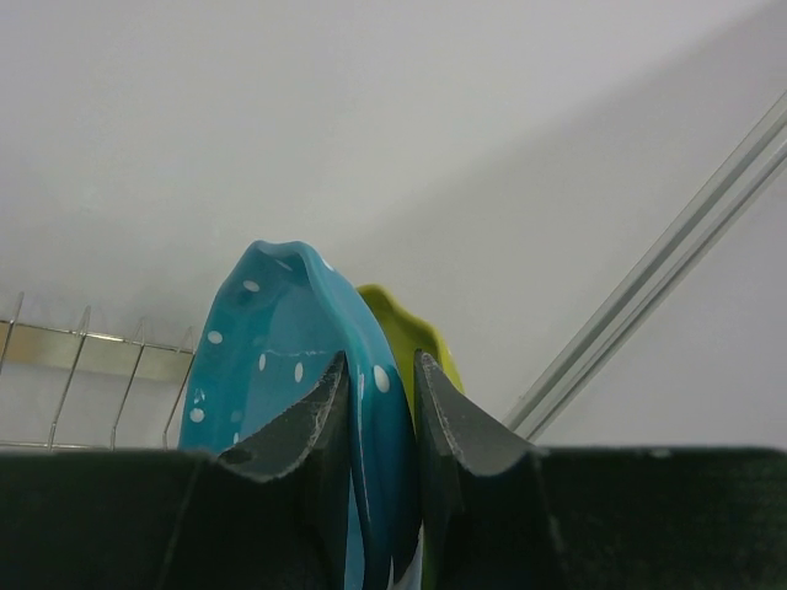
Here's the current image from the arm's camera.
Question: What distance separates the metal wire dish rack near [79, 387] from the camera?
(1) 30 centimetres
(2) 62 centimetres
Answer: (1)

